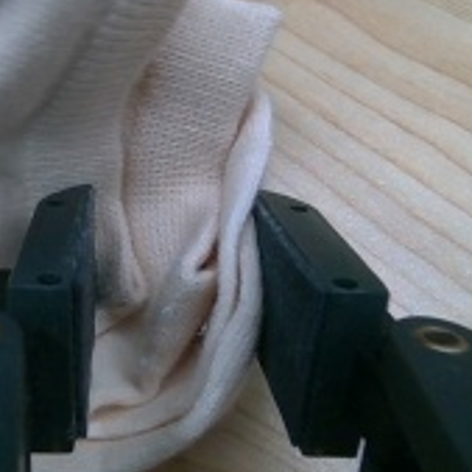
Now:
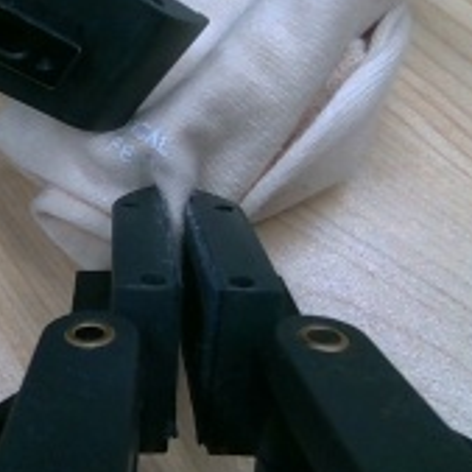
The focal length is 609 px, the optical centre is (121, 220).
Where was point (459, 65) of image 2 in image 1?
[286, 169]
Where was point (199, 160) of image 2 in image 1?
moved
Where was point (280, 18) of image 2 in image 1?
moved
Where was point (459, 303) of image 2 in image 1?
hidden
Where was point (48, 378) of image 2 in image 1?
on the gripper
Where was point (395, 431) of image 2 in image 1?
on the gripper
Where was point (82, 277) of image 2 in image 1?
on the gripper
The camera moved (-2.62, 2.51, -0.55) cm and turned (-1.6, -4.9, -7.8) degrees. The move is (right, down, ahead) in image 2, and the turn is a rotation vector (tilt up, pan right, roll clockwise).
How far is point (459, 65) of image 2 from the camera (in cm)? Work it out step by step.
Match in image 1: (286, 169)
Lens distortion: small
With the camera's turn undone = (286, 169) rotated by (1.6, 4.9, 7.8) degrees = (350, 177)
Shift in y = 177 - 65 = 112 px
Pixels from centre = 177 - 220 = -43 px
Depth = (focal length * move down - pixels from centre * move ahead) / shift = (609 * 2.51 - (-43) * (-0.55)) / 112 = (1528.59 - 23.65) / 112 = 1504.94 / 112 = 13.4 cm
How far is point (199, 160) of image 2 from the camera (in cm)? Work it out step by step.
Match in image 1: it moved, so can't triangulate
Estimated depth: about 9.4 cm
